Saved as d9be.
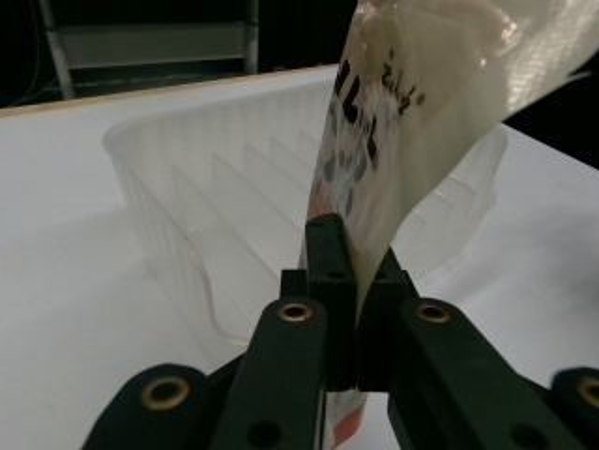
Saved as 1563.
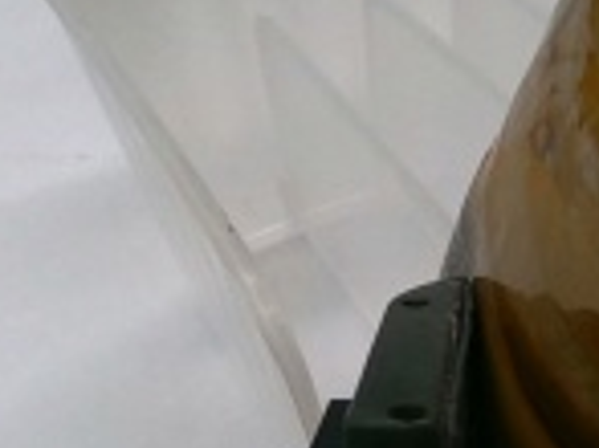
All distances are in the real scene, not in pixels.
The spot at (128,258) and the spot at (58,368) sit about 1.5 inches from each other.
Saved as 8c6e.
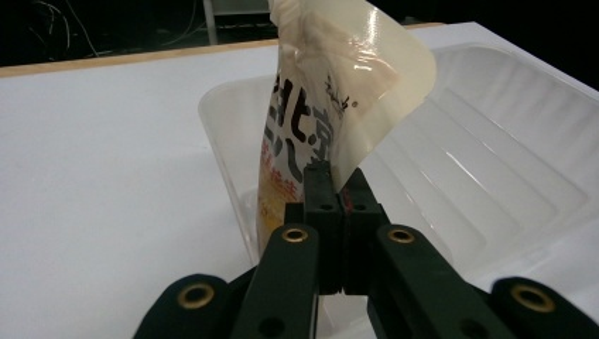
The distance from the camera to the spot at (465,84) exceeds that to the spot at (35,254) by 2.2 inches.
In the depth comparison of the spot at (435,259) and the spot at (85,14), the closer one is the spot at (435,259).
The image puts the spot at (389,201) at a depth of 9.6 inches.
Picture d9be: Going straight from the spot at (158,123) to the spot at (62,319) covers 5.0 inches.
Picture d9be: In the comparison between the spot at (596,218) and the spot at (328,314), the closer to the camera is the spot at (328,314).
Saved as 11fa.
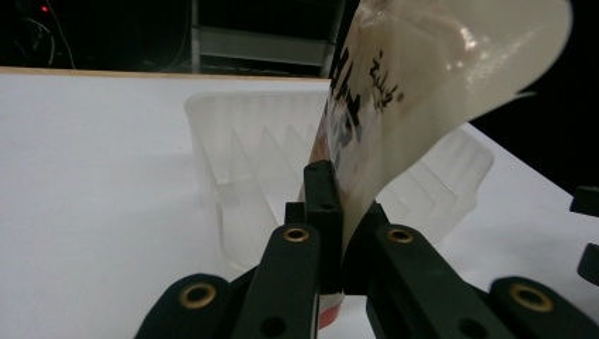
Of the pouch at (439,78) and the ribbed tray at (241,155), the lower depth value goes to the pouch.
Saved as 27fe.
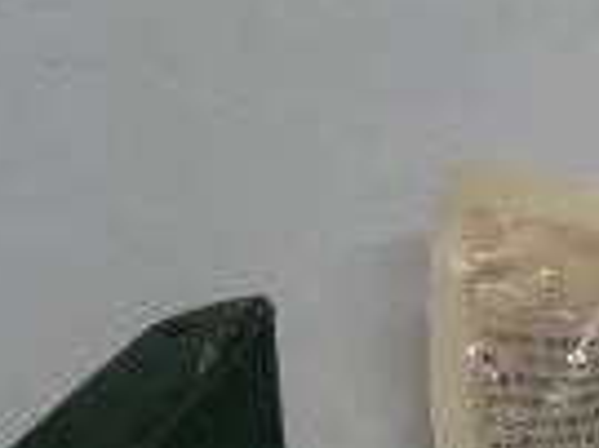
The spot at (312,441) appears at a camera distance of 7.0 inches.
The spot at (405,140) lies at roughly 9.3 inches from the camera.
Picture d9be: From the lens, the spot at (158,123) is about 9.6 inches away.
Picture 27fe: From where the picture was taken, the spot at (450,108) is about 9.6 inches away.
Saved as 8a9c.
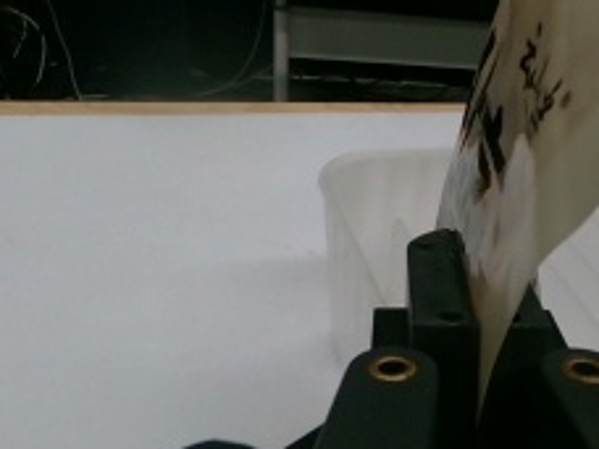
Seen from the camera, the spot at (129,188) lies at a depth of 15.3 inches.
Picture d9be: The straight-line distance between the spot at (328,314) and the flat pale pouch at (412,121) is 1.6 inches.
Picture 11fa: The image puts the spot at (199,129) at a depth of 10.0 inches.
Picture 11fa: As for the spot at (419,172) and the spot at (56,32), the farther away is the spot at (56,32).
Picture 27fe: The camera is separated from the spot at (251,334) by 3.7 inches.
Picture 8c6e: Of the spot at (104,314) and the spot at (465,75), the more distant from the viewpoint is the spot at (465,75).
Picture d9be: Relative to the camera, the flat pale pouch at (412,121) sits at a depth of 2.6 inches.
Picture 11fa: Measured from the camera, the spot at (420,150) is 2.4 inches away.
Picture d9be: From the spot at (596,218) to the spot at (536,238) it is 3.3 inches.
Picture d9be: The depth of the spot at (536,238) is 13.4 inches.
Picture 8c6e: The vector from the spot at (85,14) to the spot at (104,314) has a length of 71.2 inches.
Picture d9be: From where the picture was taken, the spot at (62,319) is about 9.2 inches away.
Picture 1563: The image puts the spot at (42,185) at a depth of 10.8 inches.
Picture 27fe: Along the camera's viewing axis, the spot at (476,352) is 7.4 inches out.
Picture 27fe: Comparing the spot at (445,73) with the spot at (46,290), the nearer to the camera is the spot at (46,290).
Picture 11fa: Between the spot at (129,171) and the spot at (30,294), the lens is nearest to the spot at (30,294).
